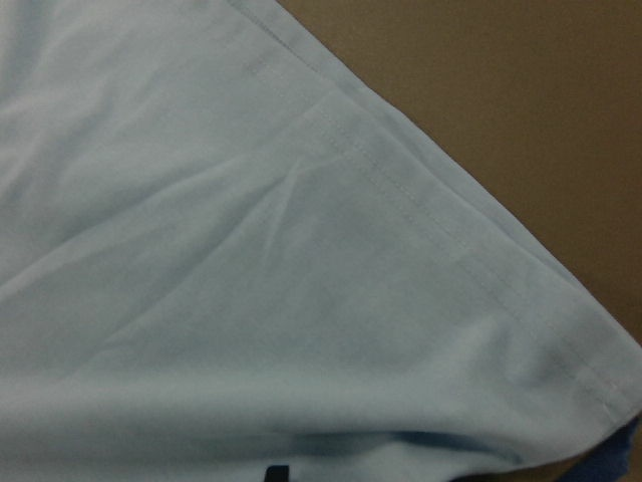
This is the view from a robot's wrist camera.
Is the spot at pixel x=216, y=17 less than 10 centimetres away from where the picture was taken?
No.
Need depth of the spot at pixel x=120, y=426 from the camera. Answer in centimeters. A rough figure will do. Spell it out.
Eighteen centimetres.
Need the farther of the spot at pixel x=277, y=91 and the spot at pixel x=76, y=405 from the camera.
The spot at pixel x=277, y=91.
